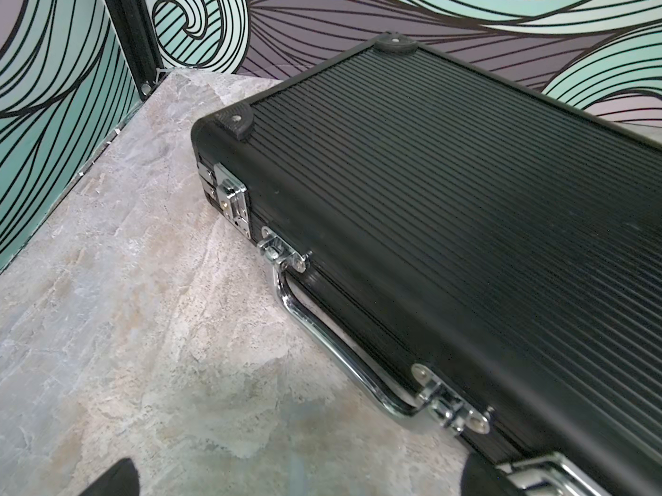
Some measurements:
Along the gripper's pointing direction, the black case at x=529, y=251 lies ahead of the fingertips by 7.8cm.
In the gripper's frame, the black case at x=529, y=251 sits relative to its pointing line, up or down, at 3.4cm up.
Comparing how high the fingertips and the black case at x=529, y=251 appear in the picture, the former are lower.
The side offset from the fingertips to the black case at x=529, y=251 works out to 10.9cm right.
